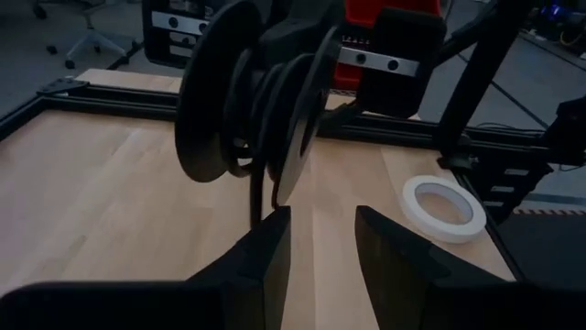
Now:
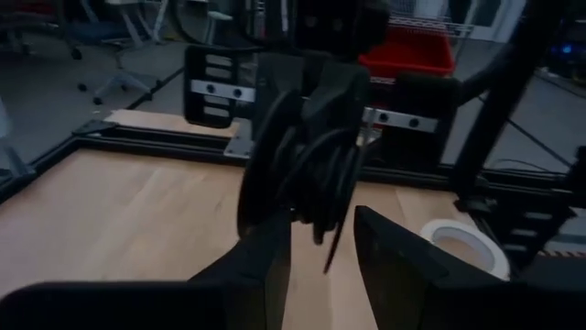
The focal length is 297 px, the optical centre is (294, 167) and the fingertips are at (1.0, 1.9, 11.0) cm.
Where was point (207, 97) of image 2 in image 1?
[172, 35]
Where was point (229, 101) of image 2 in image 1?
[195, 38]
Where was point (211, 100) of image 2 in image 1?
[177, 38]
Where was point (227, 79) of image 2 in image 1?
[193, 13]
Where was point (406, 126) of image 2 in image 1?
[385, 68]
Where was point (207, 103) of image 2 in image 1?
[173, 41]
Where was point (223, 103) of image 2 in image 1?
[190, 41]
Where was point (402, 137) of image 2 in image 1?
[381, 81]
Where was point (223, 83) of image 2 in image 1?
[187, 17]
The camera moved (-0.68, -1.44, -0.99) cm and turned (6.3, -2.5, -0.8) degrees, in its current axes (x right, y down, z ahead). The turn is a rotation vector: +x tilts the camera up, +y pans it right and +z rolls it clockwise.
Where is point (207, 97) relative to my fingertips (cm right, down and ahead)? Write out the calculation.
Match in image 1: (172, 35)
Lens distortion: small
With the camera's turn undone = (172, 35) rotated by (-6.3, 2.5, 0.8) degrees = (193, 73)
Disparity in y = 73 − 97 = -24 px
Pixels from centre = 73 − 167 = -94 px
Depth = (focal length × move down − pixels from centre × move ahead) ÷ disparity = (297 × (-1.44) − (-94) × (-0.99)) ÷ (-24) = (-427.68 − 93.06) ÷ (-24) = -520.74 ÷ (-24) = 21.7 cm
Right of the camera = (x − centre x) × depth ÷ focal length = (207 − 294) × 21.7 ÷ 297 = -6.4 cm
Down from the camera = (y − centre y) × depth ÷ focal length = (97 − 167) × 21.7 ÷ 297 = -5.1 cm
From the fingertips = (right, down, depth) − fingertips = (-6.4, -5.1, 21.7) − (1.0, 1.9, 11.0) = (-7.4, -7.0, 10.7) cm
Is that point where the fingertips would close? no
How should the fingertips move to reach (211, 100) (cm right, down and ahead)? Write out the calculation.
Match in image 1: (177, 38)
Lens distortion: small
With the camera's turn undone = (177, 38) rotated by (-6.3, 2.5, 0.8) degrees = (198, 75)
Disparity in y = 75 − 100 = -25 px
Pixels from centre = 75 − 167 = -92 px
Depth = (focal length × move down − pixels from centre × move ahead) ÷ disparity = (297 × (-1.44) − (-92) × (-0.99)) ÷ (-25) = (-427.68 − 91.08) ÷ (-25) = -518.76 ÷ (-25) = 20.8 cm
Right of the camera = (x − centre x) × depth ÷ focal length = (211 − 294) × 20.8 ÷ 297 = -5.8 cm
Down from the camera = (y − centre y) × depth ÷ focal length = (100 − 167) × 20.8 ÷ 297 = -4.7 cm
From the fingertips = (right, down, depth) − fingertips = (-5.8, -4.7, 20.8) − (1.0, 1.9, 11.0) = (-6.8, -6.6, 9.8) cm
Is that point where the fingertips would close? no
